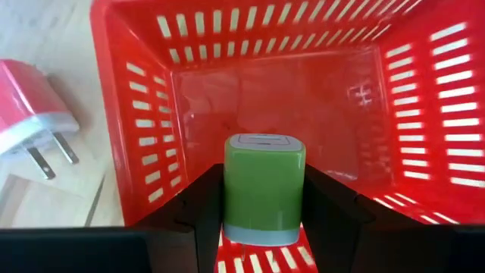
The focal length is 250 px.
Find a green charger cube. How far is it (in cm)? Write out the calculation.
Location: (265, 156)
Endpoints: (225, 189), (302, 190)
Apparent span = √((302 − 225)² + (190 − 189)²) = 77 px
Actual span ≈ 2.8 cm
Distance = focal length × actual span / apparent span = 250 × 2.8 / 77 = 9.1 cm
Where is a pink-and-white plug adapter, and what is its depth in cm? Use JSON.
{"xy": [35, 116], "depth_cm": 10.2}
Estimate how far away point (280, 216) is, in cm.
8.8
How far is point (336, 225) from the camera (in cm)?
6.8
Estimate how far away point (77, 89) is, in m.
0.130
